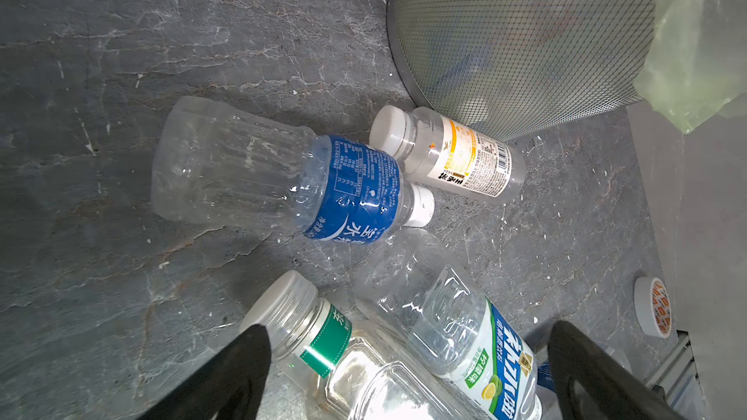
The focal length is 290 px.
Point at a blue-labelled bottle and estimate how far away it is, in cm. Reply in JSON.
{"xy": [244, 170], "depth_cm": 14.1}
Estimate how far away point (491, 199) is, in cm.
26.4
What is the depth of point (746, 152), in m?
0.548
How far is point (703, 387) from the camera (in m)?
0.602
